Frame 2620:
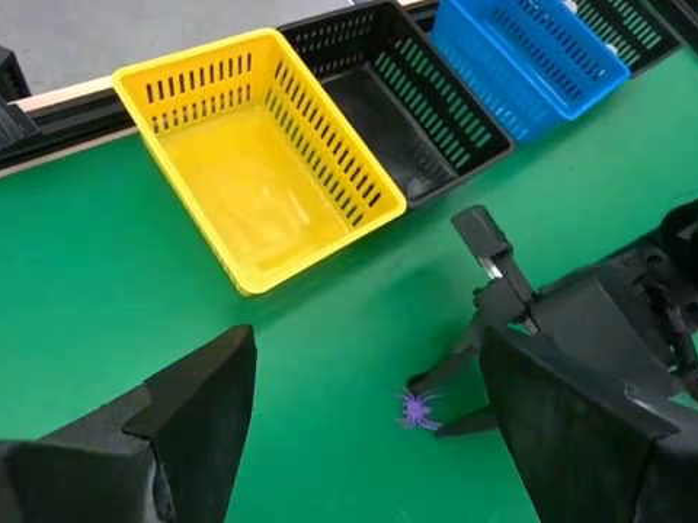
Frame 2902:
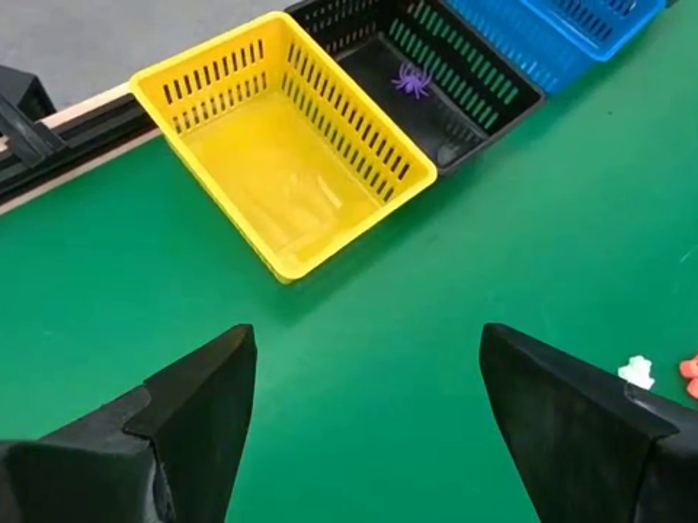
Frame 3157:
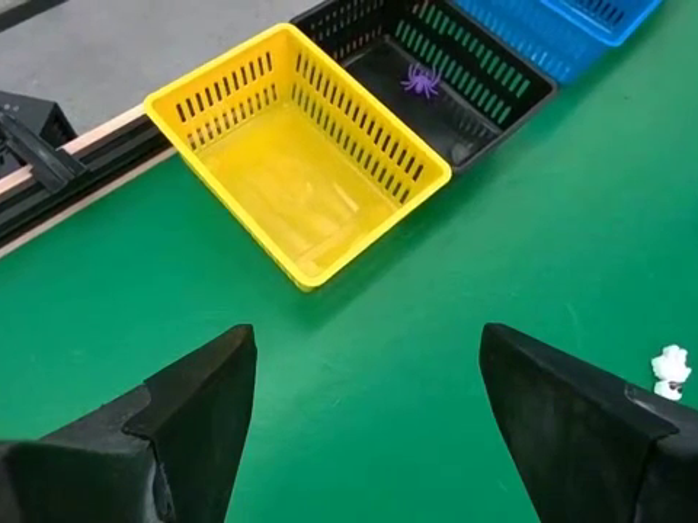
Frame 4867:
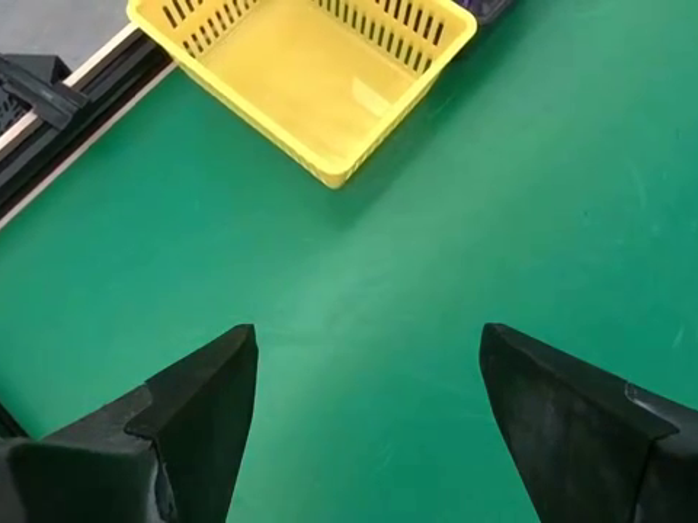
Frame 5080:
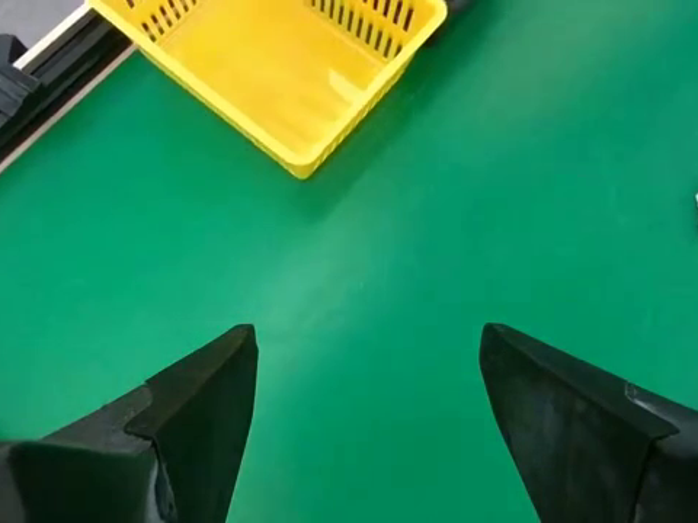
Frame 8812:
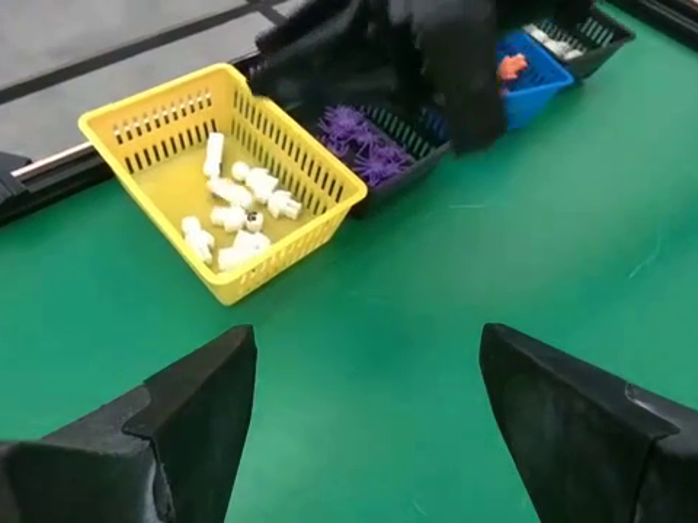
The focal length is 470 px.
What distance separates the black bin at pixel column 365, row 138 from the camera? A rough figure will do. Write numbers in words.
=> thirty-eight centimetres
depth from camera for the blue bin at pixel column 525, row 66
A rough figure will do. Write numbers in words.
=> forty-two centimetres
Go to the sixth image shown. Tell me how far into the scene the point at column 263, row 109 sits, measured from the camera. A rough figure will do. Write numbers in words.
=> thirty-two centimetres
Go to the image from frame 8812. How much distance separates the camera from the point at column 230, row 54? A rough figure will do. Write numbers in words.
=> one hundred seventy-one centimetres
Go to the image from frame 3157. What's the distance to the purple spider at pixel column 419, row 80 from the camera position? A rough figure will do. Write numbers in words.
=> thirty-seven centimetres
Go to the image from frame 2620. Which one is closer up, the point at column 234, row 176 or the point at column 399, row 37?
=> the point at column 234, row 176
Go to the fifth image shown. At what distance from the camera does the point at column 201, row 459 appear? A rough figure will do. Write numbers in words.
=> seven centimetres
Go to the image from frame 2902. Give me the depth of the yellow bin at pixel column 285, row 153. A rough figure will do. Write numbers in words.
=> thirty-two centimetres
